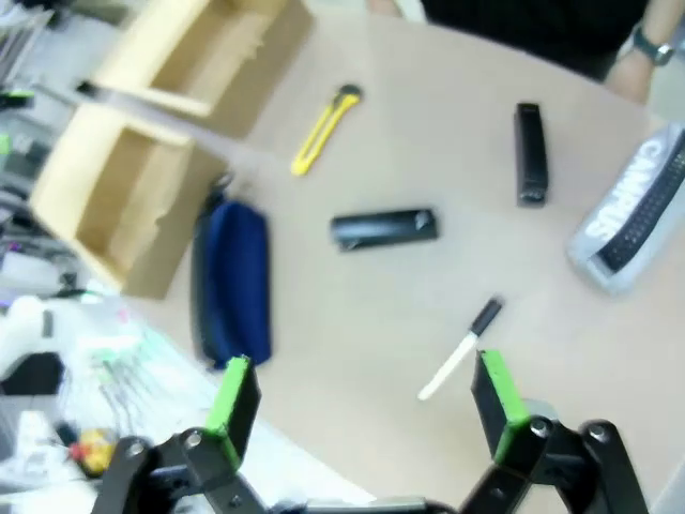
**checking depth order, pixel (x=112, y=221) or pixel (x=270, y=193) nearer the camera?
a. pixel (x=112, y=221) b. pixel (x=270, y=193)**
b.

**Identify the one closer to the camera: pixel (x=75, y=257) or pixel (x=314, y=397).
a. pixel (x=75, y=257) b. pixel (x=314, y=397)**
b.

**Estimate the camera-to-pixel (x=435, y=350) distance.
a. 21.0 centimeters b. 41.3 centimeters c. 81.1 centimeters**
b.

